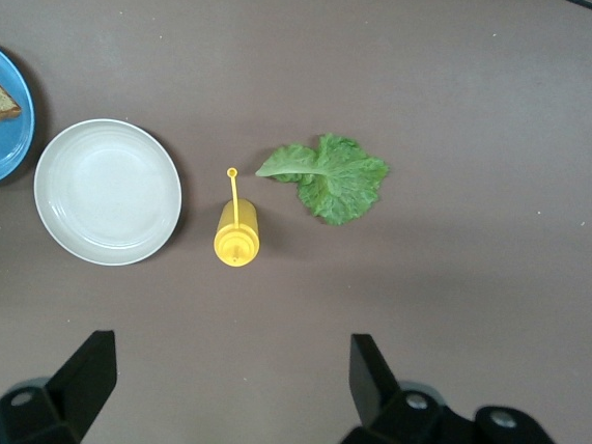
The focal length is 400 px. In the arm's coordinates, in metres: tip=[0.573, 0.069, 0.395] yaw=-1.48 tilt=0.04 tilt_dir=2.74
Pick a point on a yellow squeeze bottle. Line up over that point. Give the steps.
Yellow squeeze bottle: at (235, 232)
Going straight down, the gripper lands at: (257, 196)
Error right in the picture ≈ -0.020 m
Error up in the picture ≈ -0.015 m
Picture right, in the arm's axes = (cos(yaw), sin(yaw)) = (cos(-1.48), sin(-1.48)) = (0.091, -0.996)
Picture up, in the arm's axes = (-sin(yaw), cos(yaw)) = (0.996, 0.091)
Move = error right × picture right + error up × picture up = -0.020 × (0.091, -0.996) + (-0.015) × (0.996, 0.091) = (-0.017, 0.019) m
Target = tip + move = (0.573, 0.069) + (-0.017, 0.019) = (0.556, 0.088) m
Length of the move = √((-0.017)² + 0.019²) = 0.025 m
Lined up to begin with (within 0.02 m)? 0.025 ≥ 0.02, so no
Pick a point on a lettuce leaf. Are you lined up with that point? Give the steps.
Lettuce leaf: at (332, 176)
Going straight down, the gripper lands at: (257, 196)
Error right in the picture ≈ 0.099 m
Error up in the picture ≈ 0.028 m
Picture right, in the arm's axes = (cos(yaw), sin(yaw)) = (cos(-1.48), sin(-1.48)) = (0.091, -0.996)
Picture up, in the arm's axes = (-sin(yaw), cos(yaw)) = (0.996, 0.091)
Move = error right × picture right + error up × picture up = 0.099 × (0.091, -0.996) + 0.028 × (0.996, 0.091) = (0.037, -0.096) m
Target = tip + move = (0.573, 0.069) + (0.037, -0.096) = (0.610, -0.027) m
Length of the move = √(0.037² + (-0.096)²) = 0.103 m
Lined up (within 0.02 m)? 0.103 ≥ 0.02, so no
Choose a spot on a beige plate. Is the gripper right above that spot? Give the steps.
Beige plate: at (107, 191)
Going straight down, the gripper lands at: (257, 196)
Error right in the picture ≈ -0.207 m
Error up in the picture ≈ 0.011 m
Picture right, in the arm's axes = (cos(yaw), sin(yaw)) = (cos(-1.48), sin(-1.48)) = (0.091, -0.996)
Picture up, in the arm's axes = (-sin(yaw), cos(yaw)) = (0.996, 0.091)
Move = error right × picture right + error up × picture up = -0.207 × (0.091, -0.996) + 0.011 × (0.996, 0.091) = (-0.008, 0.207) m
Target = tip + move = (0.573, 0.069) + (-0.008, 0.207) = (0.565, 0.276) m
Length of the move = √((-0.008)² + 0.207²) = 0.207 m
Lined up (within 0.02 m)? 0.207 ≥ 0.02, so no
